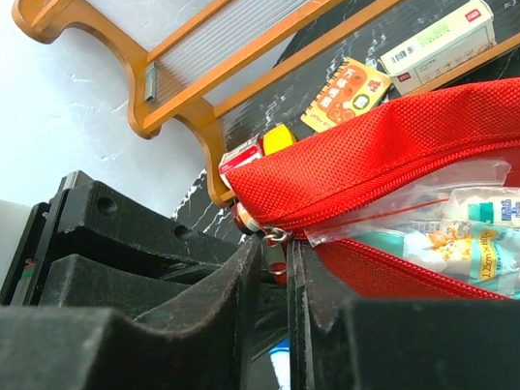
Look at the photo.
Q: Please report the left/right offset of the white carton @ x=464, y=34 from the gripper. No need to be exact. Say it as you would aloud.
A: Nineteen centimetres right
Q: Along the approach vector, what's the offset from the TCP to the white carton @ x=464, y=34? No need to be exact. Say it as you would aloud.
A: Twenty-nine centimetres
